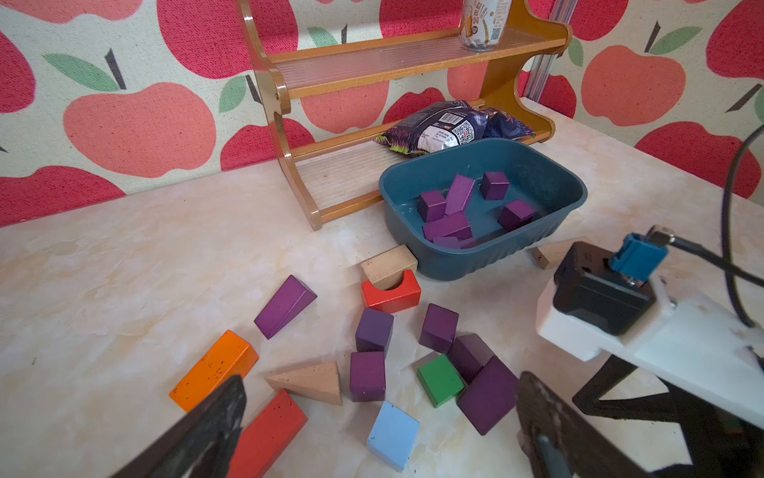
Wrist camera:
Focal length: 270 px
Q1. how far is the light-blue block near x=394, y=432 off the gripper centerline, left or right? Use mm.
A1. Right 12 mm

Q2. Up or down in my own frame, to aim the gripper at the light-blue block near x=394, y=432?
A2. Down

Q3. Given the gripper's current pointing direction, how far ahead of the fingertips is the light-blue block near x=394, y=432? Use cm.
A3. 5.0 cm

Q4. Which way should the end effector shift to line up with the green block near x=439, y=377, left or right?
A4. Right

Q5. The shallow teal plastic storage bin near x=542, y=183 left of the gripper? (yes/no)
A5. No

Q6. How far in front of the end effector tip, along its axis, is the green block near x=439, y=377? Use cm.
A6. 9.3 cm

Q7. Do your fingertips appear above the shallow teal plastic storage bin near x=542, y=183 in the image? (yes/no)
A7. No

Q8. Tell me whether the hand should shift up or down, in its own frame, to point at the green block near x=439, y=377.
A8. Down

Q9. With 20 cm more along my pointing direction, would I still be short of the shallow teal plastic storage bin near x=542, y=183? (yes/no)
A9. Yes

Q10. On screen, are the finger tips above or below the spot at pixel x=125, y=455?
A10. Above

